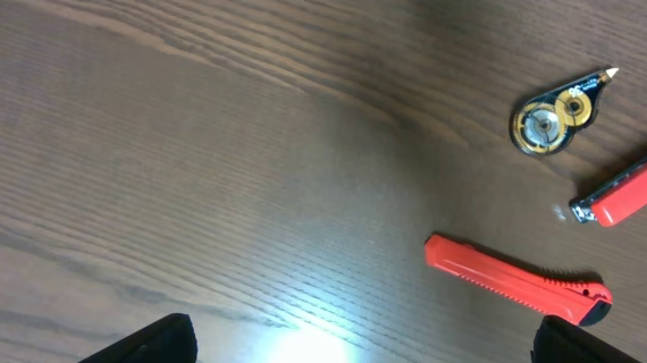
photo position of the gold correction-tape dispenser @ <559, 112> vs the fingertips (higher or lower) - Higher
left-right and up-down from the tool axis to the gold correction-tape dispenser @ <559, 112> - Right 0.154 metres and up 0.011 metres
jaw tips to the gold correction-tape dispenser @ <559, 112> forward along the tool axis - 0.217 metres
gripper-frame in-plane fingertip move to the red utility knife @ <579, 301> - Right 0.168 metres and down 0.118 metres
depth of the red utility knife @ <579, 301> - 0.281 metres
